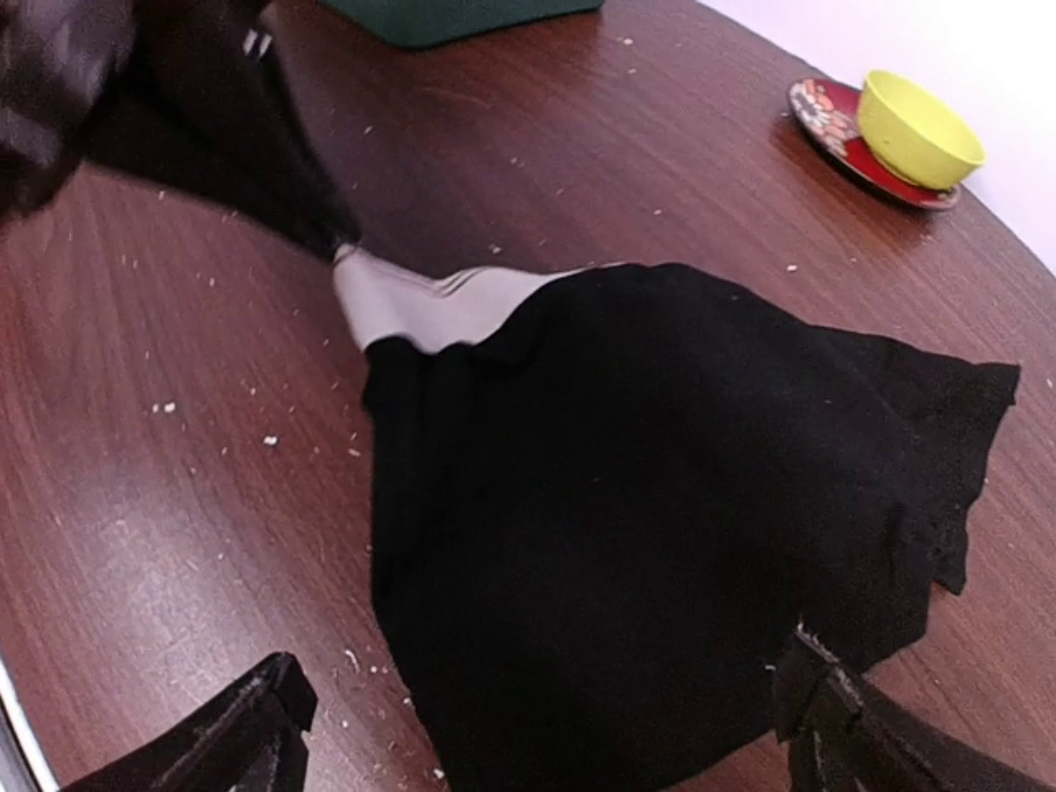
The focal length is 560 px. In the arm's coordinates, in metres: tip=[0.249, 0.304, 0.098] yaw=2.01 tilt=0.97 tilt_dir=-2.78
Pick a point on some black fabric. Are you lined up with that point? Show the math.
Black fabric: pixel (665, 471)
Where the gripper would land if it went straight down: (515, 696)
Offset right in the image ≈ 0.054 m
Offset up in the image ≈ 0.077 m
Image right, in the arm's axes = (cos(yaw), sin(yaw)) = (cos(2.01), sin(2.01)) = (-0.425, 0.905)
Image up, in the arm's axes = (-sin(yaw), cos(yaw)) = (-0.905, -0.425)
Move = offset right × image right + offset up × image up = 0.054 × (-0.425, 0.905) + 0.077 × (-0.905, -0.425) = (-0.093, 0.016) m
Goal = tip + move = (0.249, 0.304) + (-0.093, 0.016) = (0.156, 0.320) m
Distance to move = √((-0.093)² + 0.016²) = 0.094 m
Lined up (within 0.02 m)? 0.094 ≥ 0.02, so no
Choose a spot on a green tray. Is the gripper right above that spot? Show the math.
Green tray: pixel (408, 23)
Where the gripper would land if it went straight down: (515, 696)
Offset right in the image ≈ -0.083 m
Offset up in the image ≈ 0.381 m
Image right, in the arm's axes = (cos(yaw), sin(yaw)) = (cos(2.01), sin(2.01)) = (-0.425, 0.905)
Image up, in the arm's axes = (-sin(yaw), cos(yaw)) = (-0.905, -0.425)
Move = offset right × image right + offset up × image up = -0.083 × (-0.425, 0.905) + 0.381 × (-0.905, -0.425) = (-0.310, -0.237) m
Goal = tip + move = (0.249, 0.304) + (-0.310, -0.237) = (-0.061, 0.067) m
Distance to move = √((-0.310)² + (-0.237)²) = 0.390 m
Lined up (within 0.02 m)? 0.390 ≥ 0.02, so no
